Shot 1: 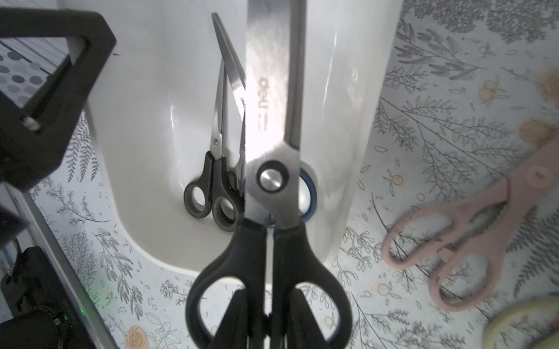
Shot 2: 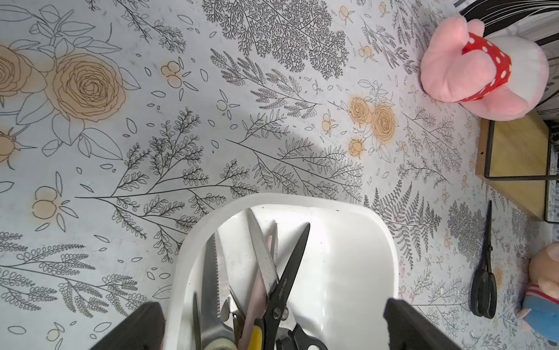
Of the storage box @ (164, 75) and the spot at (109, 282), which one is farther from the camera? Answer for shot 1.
The spot at (109, 282)
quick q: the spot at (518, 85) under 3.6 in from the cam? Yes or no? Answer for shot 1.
No
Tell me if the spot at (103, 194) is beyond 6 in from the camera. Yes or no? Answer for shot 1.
Yes
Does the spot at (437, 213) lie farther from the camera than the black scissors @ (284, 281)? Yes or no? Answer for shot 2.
Yes
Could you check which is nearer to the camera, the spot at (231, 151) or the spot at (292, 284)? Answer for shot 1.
The spot at (292, 284)
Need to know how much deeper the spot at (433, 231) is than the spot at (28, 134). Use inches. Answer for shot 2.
Roughly 8 in
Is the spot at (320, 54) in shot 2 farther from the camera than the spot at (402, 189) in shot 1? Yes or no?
Yes
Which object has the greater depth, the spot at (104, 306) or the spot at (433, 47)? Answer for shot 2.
The spot at (433, 47)
